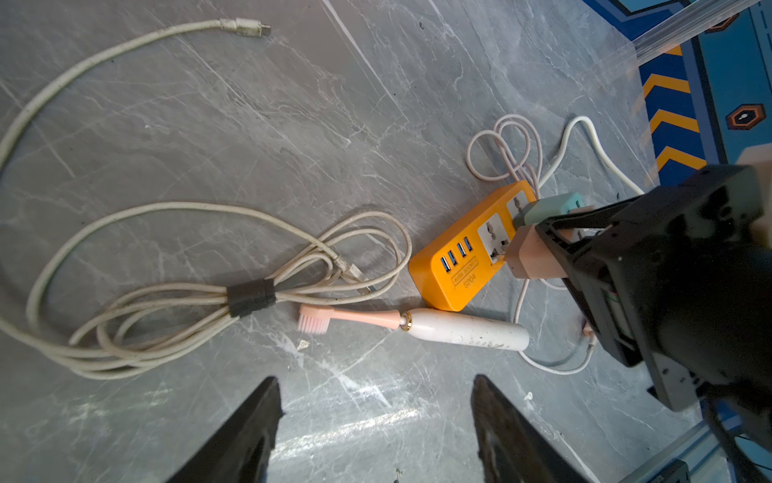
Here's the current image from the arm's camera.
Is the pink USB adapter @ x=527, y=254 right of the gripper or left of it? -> right
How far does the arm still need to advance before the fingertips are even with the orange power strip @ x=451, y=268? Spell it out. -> five inches
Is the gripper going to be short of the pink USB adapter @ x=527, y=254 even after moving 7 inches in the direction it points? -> no
